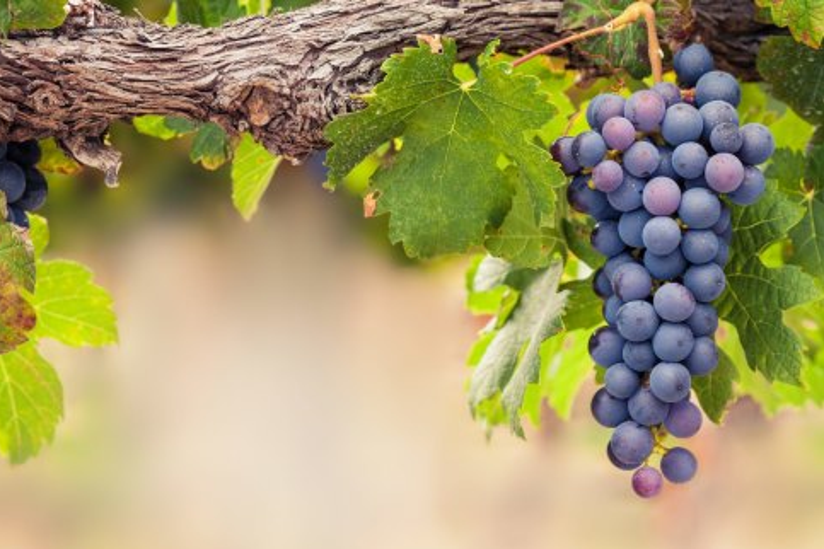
distance the bunch of purple grapes at pixel (661, 249) and the green grape leaf at pixel (447, 147)
Give it in cm. Round it.
=> 10 centimeters
I'd like the distance from the camera to the green grape leaf at pixel (447, 147). Give it in cm. Round it.
=> 84 centimeters
how far away is the spot at pixel (609, 21) from the camera in this shot
Give it in cm. Round it.
=> 87 centimeters
please estimate depth for the bunch of purple grapes at pixel (661, 249)
Give it in cm. Round it.
=> 81 centimeters
Please compute the straight-line distance between the spot at pixel (232, 69) and the spot at pixel (800, 82). Give it in cm. Round it.
=> 27 centimeters
So how far away from us is the spot at pixel (637, 176) in this picture (cm)? Round it.
=> 82 centimeters
need distance the spot at pixel (609, 21) to the spot at pixel (637, 176)
Give it in cm. Round it.
=> 9 centimeters
